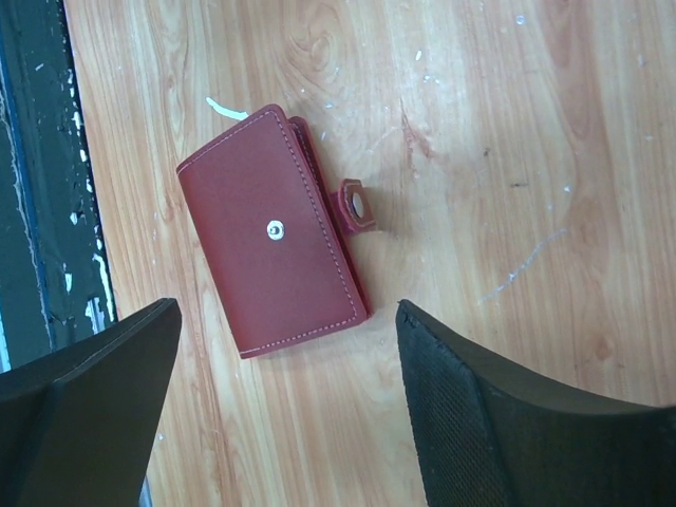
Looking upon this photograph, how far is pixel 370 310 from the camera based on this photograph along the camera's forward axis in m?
0.217

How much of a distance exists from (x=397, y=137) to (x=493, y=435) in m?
0.153

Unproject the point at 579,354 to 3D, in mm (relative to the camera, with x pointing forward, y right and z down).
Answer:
(187, 95, 40)

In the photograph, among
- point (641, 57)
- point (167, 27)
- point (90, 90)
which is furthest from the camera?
point (90, 90)

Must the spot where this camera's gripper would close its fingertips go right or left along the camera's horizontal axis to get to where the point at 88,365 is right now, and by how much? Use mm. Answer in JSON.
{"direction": "left", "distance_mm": 31}

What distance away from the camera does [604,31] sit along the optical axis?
0.173 metres

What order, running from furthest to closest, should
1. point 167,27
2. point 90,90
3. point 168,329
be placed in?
1. point 90,90
2. point 167,27
3. point 168,329

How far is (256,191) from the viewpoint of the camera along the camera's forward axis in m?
0.209

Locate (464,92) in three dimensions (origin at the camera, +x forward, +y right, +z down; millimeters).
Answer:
(193, 52, -67)

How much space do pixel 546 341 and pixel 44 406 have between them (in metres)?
0.179

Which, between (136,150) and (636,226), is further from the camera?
(136,150)

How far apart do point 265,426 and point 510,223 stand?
0.163m

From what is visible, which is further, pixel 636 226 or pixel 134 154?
pixel 134 154

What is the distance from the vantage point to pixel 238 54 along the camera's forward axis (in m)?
0.230

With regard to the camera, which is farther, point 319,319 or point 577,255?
point 319,319

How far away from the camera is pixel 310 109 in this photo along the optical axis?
218 mm

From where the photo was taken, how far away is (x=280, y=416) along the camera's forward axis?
0.242m

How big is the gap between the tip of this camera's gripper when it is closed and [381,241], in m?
0.078

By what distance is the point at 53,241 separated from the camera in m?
0.296

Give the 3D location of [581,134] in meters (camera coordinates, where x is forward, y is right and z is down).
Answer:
(0.179, 0.092, -0.045)

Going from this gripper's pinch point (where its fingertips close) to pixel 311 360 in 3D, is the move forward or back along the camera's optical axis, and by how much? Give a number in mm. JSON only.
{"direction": "forward", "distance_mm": 84}

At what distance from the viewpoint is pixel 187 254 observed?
0.254 m

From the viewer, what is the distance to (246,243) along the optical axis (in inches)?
8.48

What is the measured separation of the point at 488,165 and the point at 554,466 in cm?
15.2

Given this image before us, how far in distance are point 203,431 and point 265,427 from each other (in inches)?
1.76

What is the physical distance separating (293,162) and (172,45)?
0.372 ft

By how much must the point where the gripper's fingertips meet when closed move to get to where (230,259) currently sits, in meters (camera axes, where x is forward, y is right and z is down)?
(0.072, -0.035, -0.016)
